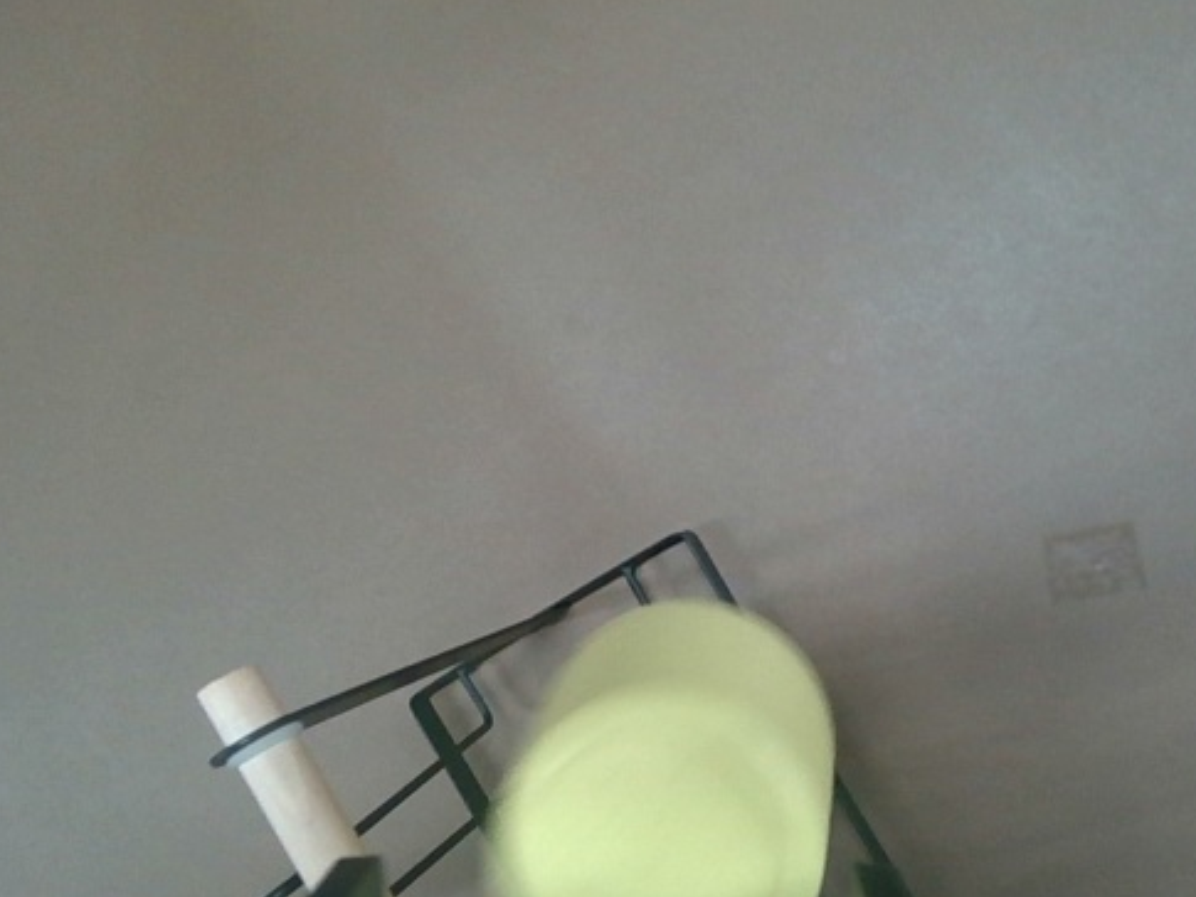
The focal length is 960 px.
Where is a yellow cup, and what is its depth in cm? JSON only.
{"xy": [662, 811], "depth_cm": 18.5}
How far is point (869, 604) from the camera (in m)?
0.337
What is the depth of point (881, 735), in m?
0.340
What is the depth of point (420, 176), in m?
0.363
